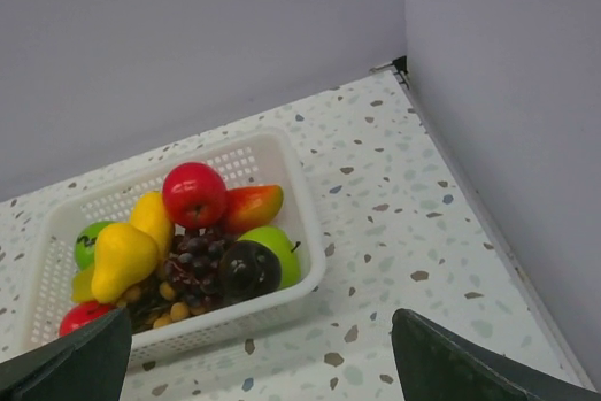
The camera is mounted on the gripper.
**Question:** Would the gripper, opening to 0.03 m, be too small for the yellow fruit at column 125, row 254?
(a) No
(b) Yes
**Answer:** (b) Yes

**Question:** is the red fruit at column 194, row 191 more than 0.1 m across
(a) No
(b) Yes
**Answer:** (a) No

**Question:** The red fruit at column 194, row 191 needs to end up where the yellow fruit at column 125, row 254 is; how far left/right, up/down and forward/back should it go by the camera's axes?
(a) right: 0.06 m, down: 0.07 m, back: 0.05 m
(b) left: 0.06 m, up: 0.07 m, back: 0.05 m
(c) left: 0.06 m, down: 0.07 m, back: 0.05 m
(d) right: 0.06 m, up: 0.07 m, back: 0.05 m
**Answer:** (c) left: 0.06 m, down: 0.07 m, back: 0.05 m

